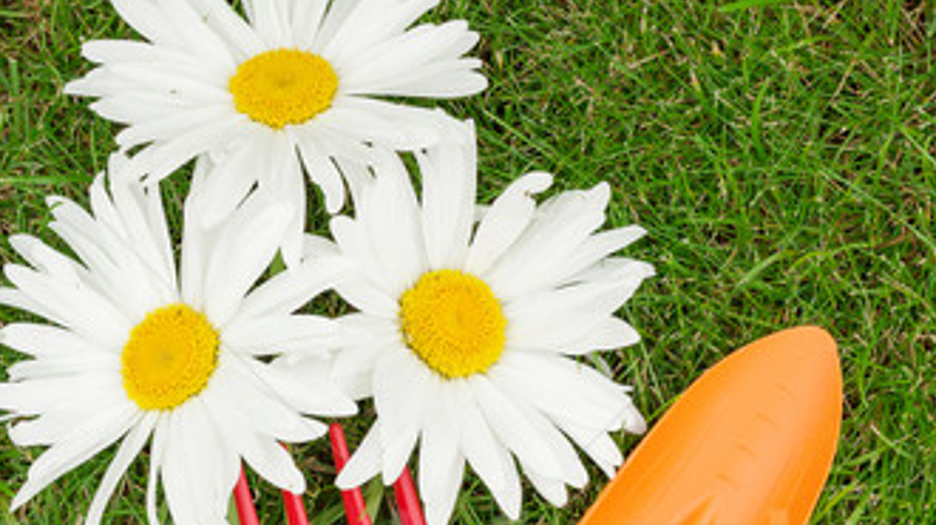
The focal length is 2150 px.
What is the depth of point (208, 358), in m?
0.47
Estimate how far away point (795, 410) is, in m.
0.52
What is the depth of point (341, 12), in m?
0.50
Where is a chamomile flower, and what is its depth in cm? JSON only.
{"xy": [279, 69], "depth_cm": 48.2}
